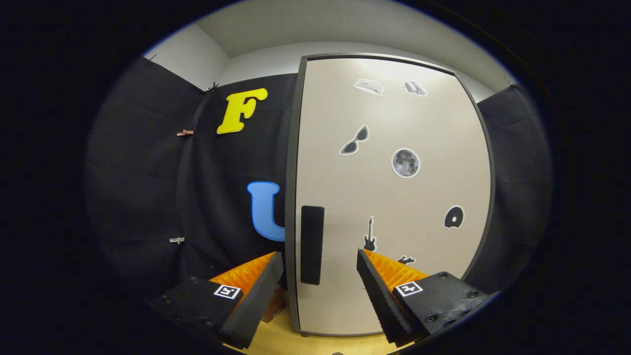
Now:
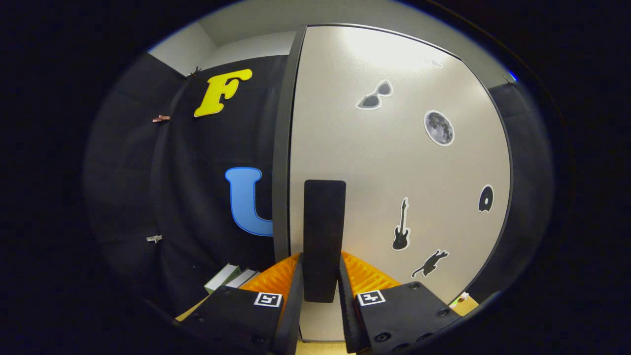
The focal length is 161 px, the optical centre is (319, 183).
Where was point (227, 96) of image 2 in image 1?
[246, 116]
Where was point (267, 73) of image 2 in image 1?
[281, 93]
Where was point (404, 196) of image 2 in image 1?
[371, 215]
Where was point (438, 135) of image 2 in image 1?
[403, 169]
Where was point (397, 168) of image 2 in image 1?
[365, 196]
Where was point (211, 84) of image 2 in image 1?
[230, 102]
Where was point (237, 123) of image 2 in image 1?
[257, 141]
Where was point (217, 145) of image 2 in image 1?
[239, 161]
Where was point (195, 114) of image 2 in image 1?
[218, 131]
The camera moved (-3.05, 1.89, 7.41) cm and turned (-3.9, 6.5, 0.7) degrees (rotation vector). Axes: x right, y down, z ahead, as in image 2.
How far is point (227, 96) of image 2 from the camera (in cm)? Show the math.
In image 1: (246, 116)
Lens distortion: too large to triangulate
Depth by eye ≈ 55.3 cm
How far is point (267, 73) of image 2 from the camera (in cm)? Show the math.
In image 1: (281, 93)
Lens distortion: too large to triangulate
Depth by eye ≈ 54.5 cm
